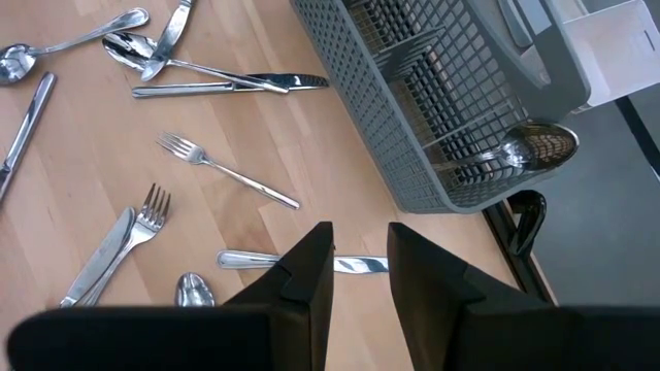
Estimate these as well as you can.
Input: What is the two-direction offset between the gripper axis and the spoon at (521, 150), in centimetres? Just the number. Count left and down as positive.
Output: [-16.5, 2.4]
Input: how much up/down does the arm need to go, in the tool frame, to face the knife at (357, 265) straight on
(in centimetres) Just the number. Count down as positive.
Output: 16.5
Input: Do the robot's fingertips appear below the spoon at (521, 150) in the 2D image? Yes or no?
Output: Yes
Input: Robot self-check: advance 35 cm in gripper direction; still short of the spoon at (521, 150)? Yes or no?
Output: No
